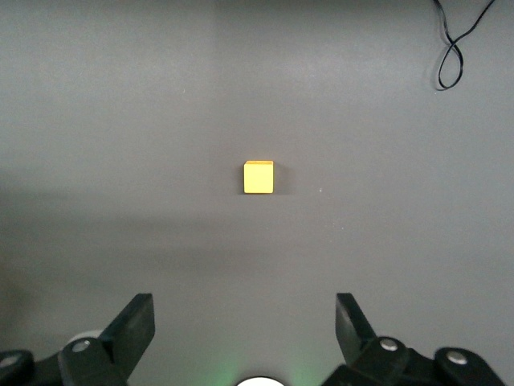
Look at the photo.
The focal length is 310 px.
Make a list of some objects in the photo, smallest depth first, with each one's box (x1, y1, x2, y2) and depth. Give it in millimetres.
black cable: [434, 0, 496, 91], 518 mm
yellow cube: [244, 161, 274, 194], 538 mm

